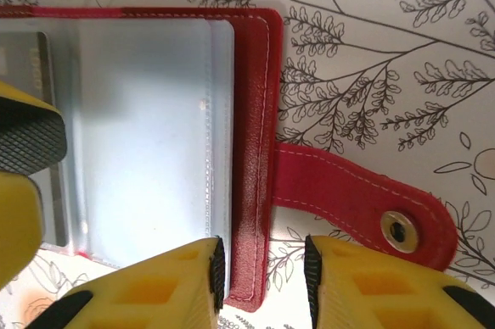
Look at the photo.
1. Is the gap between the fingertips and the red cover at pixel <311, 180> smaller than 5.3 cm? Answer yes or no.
Yes.
